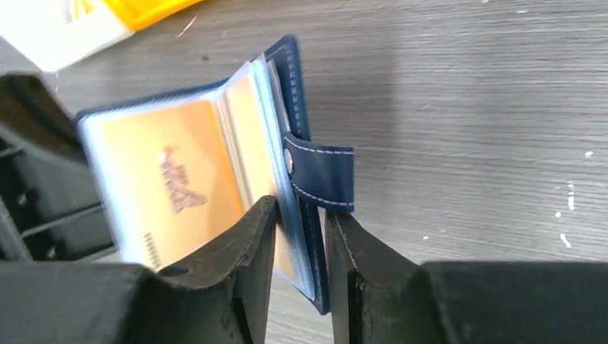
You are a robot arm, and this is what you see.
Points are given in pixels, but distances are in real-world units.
Operator: Compute the norm of the vector from the spot at (154, 132) to the spot at (226, 141).
Robot: around 3.4 centimetres
Operator: Give the depth of the spot at (134, 127) relative to the camera.
Robot: around 16.6 centimetres
Operator: Say the depth of the spot at (241, 279).
Robot: around 7.5 centimetres
Operator: Does the spot at (423, 96) fall at a range of less than 10 centimetres from the camera? (yes/no)
Robot: no
Operator: Need depth of the spot at (13, 166) from the camera.
Robot: around 17.0 centimetres
